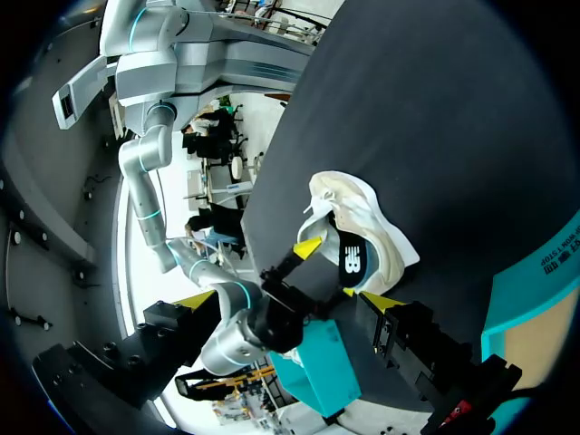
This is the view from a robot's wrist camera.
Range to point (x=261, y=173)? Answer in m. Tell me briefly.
Point (x=261, y=173) sits about 0.81 m away.
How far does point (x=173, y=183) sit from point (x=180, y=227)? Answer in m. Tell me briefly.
I'd say 1.03 m.
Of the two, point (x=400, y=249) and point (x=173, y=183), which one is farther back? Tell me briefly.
Point (x=173, y=183) sits farther back.
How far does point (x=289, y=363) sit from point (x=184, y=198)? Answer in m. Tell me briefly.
3.46 m
